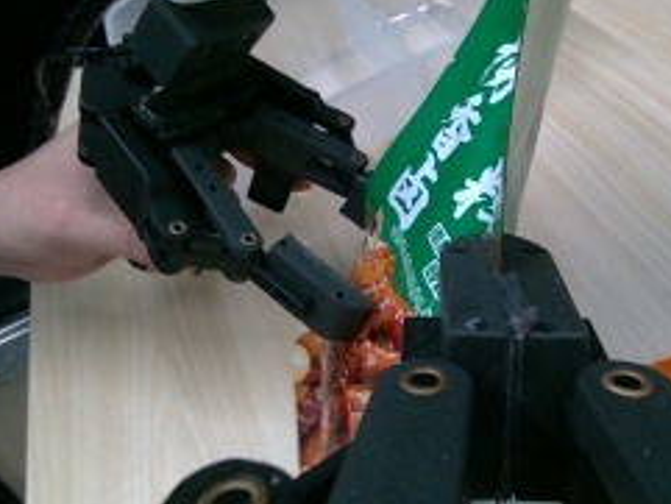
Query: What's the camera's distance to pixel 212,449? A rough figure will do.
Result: 0.27 m
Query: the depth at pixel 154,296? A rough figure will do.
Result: 0.35 m
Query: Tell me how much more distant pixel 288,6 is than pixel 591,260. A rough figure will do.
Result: 0.16 m
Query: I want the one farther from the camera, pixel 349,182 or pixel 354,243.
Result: pixel 354,243
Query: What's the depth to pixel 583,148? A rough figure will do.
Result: 0.31 m
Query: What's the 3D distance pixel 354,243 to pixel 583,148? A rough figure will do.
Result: 0.13 m
